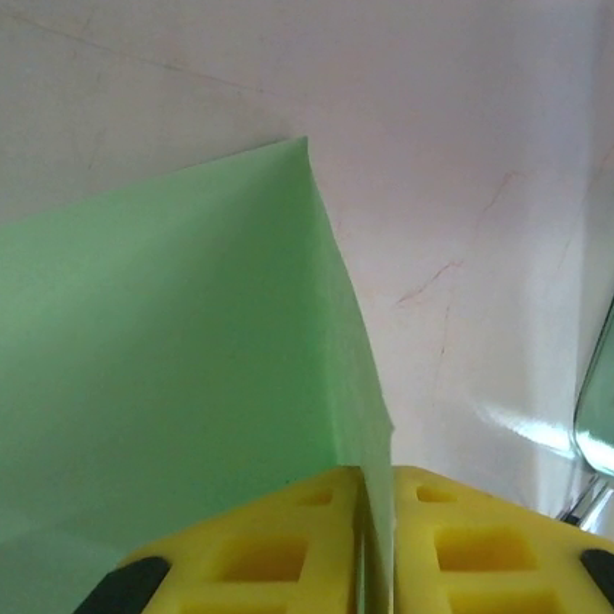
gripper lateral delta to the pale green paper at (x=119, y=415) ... left 5 centimetres
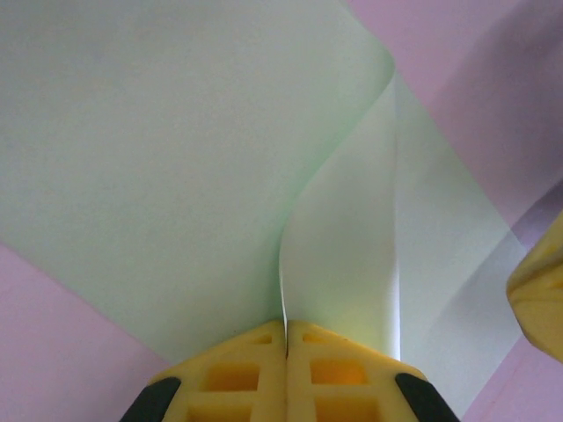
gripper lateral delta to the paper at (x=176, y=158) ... left 3 centimetres
